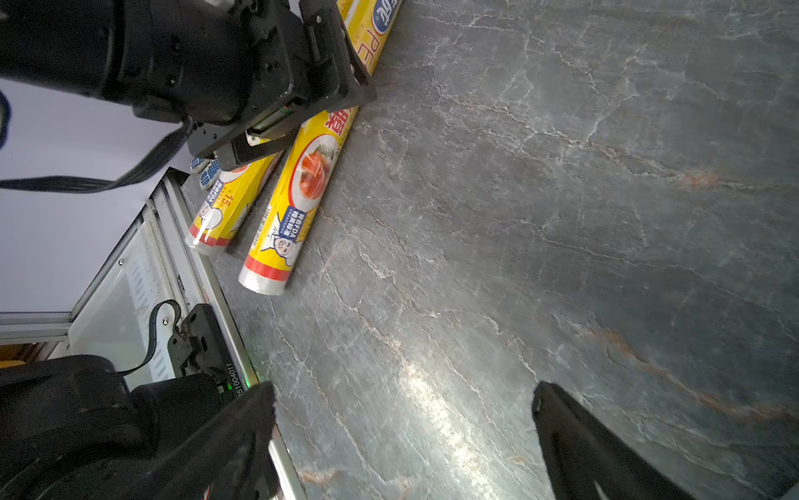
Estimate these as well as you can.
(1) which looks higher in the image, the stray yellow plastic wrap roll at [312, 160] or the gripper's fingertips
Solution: The stray yellow plastic wrap roll at [312, 160]
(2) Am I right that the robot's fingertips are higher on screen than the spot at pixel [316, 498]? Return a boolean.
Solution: True
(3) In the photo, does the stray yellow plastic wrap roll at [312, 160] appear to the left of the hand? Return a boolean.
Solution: True
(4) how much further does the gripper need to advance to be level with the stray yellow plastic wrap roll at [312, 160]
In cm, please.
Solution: 19.3 centimeters
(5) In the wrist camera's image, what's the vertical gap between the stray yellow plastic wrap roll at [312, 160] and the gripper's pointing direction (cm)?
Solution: Up 3.9 centimeters
